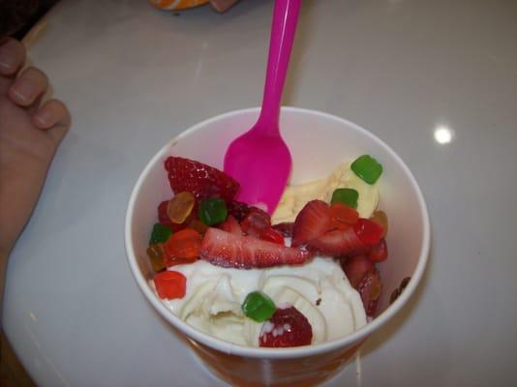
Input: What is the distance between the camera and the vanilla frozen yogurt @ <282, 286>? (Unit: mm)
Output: 255 mm
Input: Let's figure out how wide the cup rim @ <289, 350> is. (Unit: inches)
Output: 3.5 in
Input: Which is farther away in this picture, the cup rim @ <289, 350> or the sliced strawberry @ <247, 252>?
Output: The sliced strawberry
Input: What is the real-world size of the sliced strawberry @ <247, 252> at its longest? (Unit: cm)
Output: 3.7 cm
